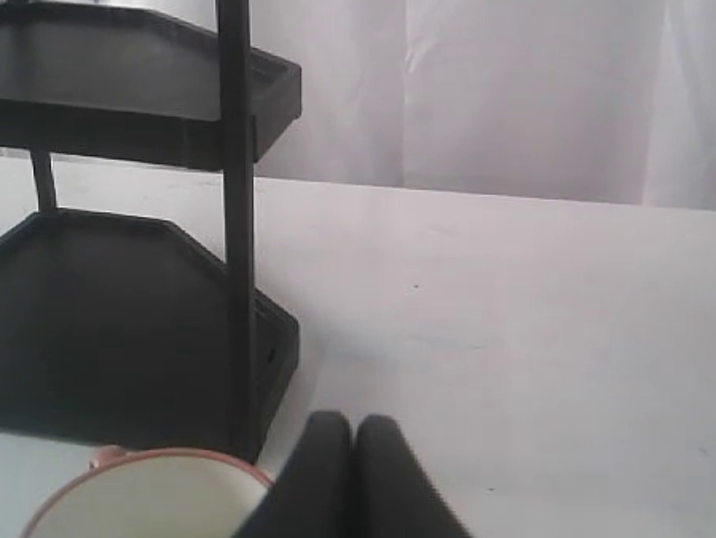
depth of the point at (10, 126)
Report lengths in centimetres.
About 32.7 cm from the camera.
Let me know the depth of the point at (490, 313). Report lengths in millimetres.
Roughly 513 mm.
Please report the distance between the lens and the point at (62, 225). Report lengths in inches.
The depth is 23.1 in.
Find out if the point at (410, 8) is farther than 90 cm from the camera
No.
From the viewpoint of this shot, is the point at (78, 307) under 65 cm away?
Yes.
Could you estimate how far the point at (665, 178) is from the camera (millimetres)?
Estimated at 737 mm.
